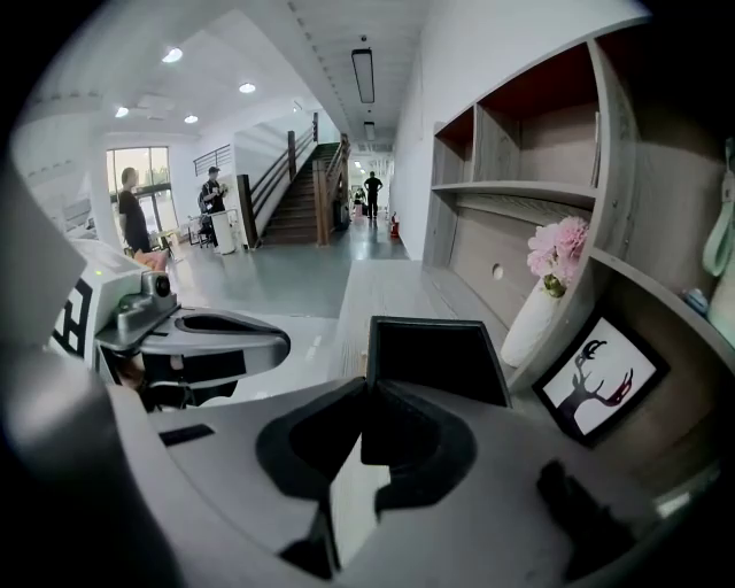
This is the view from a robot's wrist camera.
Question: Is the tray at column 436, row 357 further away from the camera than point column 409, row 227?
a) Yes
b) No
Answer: b)

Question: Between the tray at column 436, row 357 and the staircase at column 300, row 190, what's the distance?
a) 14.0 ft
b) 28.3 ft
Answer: a)

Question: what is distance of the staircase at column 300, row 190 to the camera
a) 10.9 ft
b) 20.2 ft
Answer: a)

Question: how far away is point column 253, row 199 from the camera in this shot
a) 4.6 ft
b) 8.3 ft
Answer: b)

